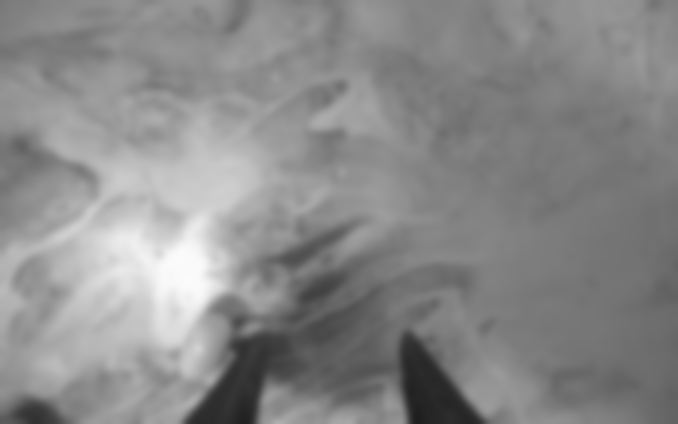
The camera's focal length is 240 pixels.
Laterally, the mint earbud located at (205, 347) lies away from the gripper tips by 4.7 centimeters left.
